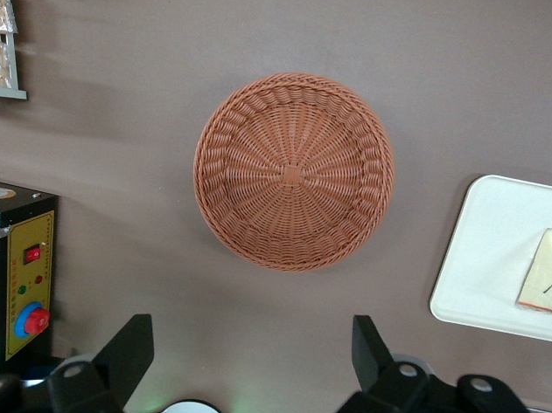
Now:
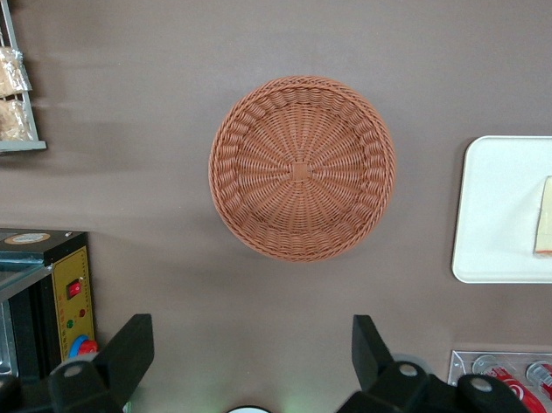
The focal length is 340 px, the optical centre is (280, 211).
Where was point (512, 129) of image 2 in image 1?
[522, 173]
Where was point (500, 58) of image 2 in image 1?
[526, 95]
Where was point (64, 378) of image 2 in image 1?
on the gripper
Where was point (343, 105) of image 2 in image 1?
[350, 114]
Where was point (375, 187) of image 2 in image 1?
[367, 207]
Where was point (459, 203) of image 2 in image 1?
[451, 239]
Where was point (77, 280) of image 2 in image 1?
[38, 245]
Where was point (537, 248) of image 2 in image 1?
[520, 299]
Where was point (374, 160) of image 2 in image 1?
[372, 178]
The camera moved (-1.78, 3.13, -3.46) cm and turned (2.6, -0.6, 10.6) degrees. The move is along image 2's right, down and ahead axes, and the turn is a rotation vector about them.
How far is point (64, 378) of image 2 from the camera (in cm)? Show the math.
Same point in image 1: it moves with the camera, so can't triangulate
Depth ≈ 10.1 cm
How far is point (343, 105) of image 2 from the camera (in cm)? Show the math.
Same point in image 1: (350, 114)
Lens distortion: small
With the camera's turn undone = (350, 114) rotated by (-2.6, 0.6, -10.6) degrees = (335, 119)
Disparity in y = 119 − 105 = 14 px
Pixels from centre = 119 − 211 = -92 px
Depth = (focal length × move down − pixels from centre × move ahead) ÷ disparity = (340 × 3.13 − (-92) × (-3.46)) ÷ 14 = (1064.2 − 318.32) ÷ 14 = 745.88 ÷ 14 = 53.3 cm
